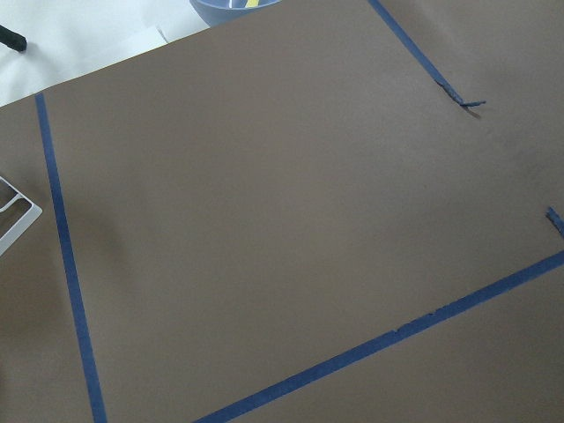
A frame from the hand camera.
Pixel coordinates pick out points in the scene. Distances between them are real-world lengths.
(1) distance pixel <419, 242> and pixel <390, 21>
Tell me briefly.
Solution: Close to 0.268 m.
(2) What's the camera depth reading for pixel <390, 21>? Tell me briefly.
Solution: 0.464 m or so.
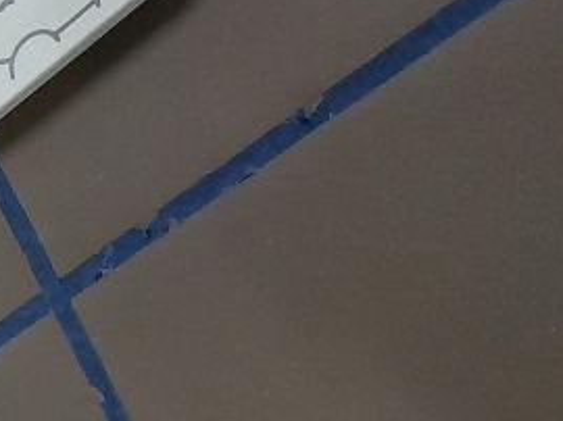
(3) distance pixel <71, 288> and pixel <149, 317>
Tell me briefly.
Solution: Close to 0.038 m.
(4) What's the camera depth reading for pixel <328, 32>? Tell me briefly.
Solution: 0.351 m or so.
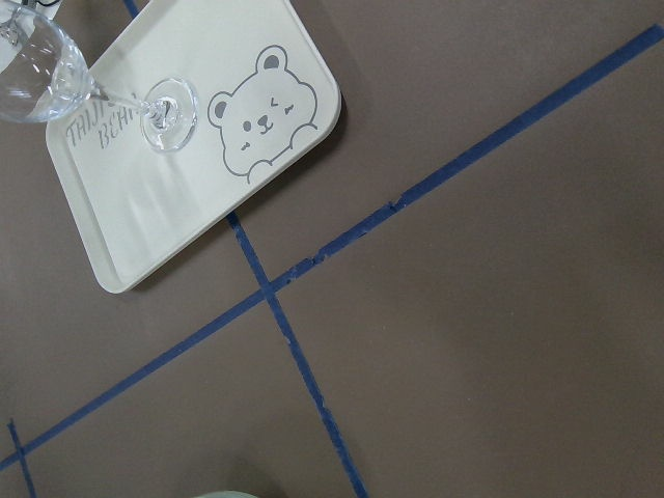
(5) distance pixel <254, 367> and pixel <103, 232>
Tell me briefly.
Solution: Close to 0.223 m.
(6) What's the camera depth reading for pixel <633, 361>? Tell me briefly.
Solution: 0.285 m or so.
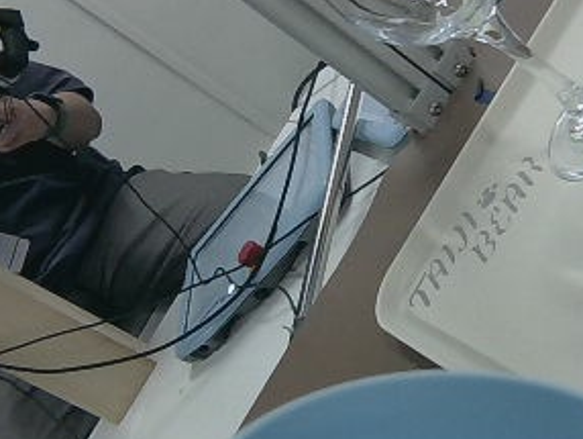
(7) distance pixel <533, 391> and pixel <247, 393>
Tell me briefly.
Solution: Close to 0.753 m.
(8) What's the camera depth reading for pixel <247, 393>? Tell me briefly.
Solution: 0.940 m or so.
